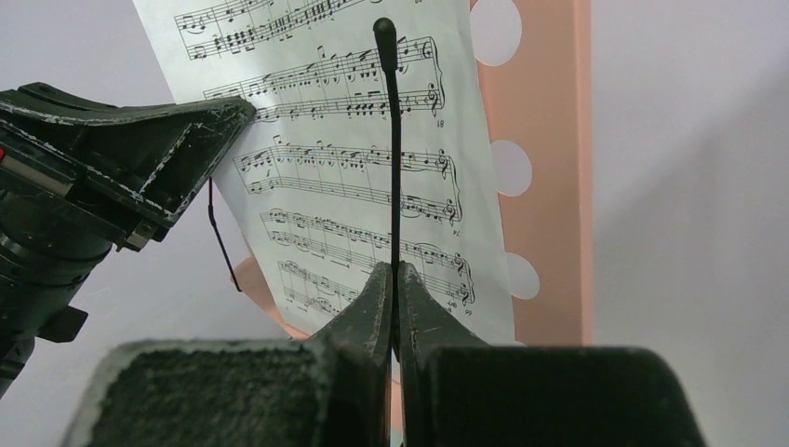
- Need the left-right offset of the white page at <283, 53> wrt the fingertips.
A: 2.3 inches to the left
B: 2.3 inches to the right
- A
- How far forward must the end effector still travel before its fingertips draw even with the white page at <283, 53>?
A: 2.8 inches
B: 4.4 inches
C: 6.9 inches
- B
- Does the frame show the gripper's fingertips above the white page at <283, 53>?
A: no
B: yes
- A
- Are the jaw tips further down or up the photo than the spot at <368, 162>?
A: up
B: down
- B
